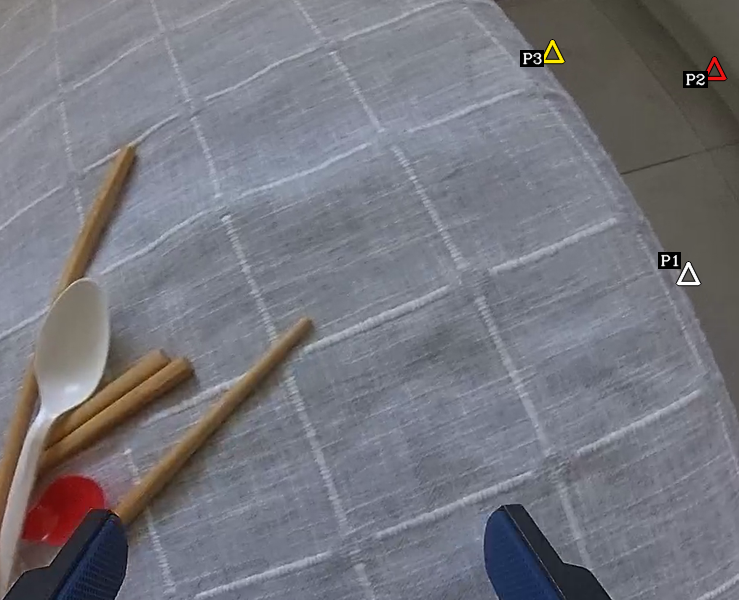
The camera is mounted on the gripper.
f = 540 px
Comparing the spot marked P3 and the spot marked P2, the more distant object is the spot marked P3.
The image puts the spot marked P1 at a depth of twenty inches.
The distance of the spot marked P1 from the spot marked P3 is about twelve inches.
